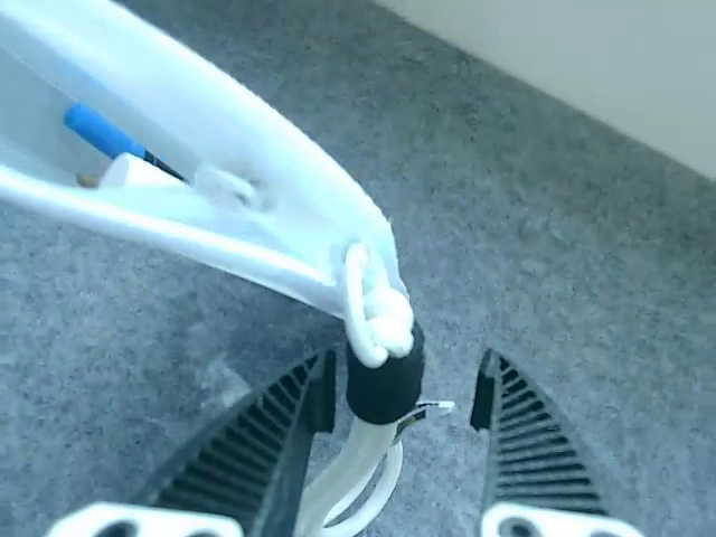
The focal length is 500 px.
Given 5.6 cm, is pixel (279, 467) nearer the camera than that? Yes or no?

No.

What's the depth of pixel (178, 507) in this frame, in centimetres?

7.6 cm.

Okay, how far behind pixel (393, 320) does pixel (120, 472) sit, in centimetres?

11.9 cm.

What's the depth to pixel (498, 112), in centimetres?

37.4 cm.

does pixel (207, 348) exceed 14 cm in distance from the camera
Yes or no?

Yes.

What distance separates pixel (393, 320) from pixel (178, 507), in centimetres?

5.3 cm.

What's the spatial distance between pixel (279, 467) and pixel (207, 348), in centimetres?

18.1 cm.

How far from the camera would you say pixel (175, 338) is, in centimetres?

26.0 cm.

